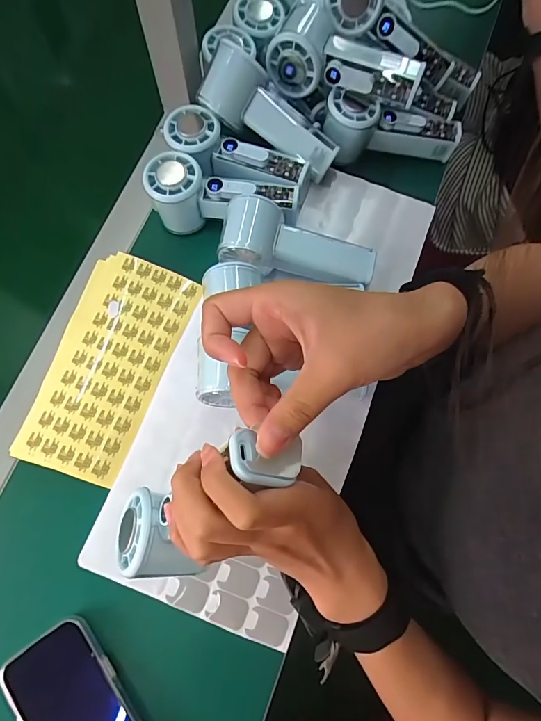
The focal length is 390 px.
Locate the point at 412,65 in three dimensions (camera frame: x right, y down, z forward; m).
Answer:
(0.148, -0.304, 0.434)

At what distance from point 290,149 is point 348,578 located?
1.364 feet

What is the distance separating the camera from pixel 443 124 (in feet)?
1.548

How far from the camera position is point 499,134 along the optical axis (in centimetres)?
69.1

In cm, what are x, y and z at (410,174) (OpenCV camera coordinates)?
(17.6, -23.2, 51.4)

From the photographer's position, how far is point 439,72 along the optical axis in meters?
0.453

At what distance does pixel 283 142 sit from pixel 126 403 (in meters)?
0.317

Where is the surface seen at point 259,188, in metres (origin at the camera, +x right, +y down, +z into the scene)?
(-0.012, -0.169, 0.408)

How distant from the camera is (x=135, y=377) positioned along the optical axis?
38.8cm

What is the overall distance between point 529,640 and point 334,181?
44.8 cm

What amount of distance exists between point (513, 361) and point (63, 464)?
383mm

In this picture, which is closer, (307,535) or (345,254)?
(307,535)

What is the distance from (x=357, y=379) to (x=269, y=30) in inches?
18.41

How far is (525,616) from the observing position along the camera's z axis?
215 millimetres

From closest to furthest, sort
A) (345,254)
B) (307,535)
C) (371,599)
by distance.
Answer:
(307,535) → (371,599) → (345,254)

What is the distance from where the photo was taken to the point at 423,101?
481mm

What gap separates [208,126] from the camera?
423 millimetres

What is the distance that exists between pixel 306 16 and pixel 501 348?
40.2cm

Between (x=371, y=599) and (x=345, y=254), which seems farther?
(x=345, y=254)

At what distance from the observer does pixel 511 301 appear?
33.9cm

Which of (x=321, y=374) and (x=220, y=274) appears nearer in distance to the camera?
(x=321, y=374)

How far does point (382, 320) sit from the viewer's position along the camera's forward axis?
7.76 inches

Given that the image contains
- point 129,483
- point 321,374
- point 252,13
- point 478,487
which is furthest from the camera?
point 252,13
